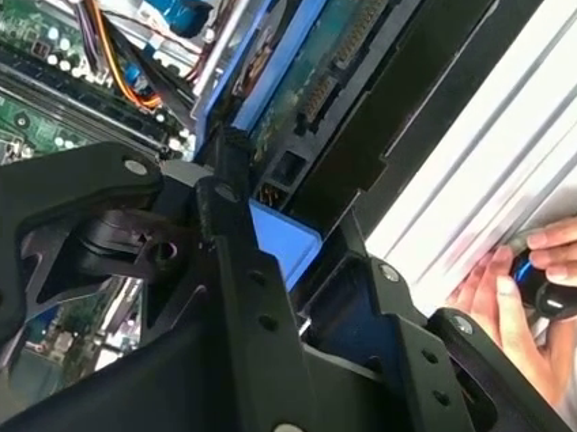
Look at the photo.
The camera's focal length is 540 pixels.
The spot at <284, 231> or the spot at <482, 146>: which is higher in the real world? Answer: The spot at <284, 231>
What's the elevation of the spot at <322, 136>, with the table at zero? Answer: Approximately 27.6 cm
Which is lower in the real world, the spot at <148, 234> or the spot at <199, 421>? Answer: The spot at <148, 234>
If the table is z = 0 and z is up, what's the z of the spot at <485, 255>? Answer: Approximately 0.0 cm
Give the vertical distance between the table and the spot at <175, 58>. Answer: Approximately 5.8 cm
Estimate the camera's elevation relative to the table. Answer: Approximately 39.7 cm
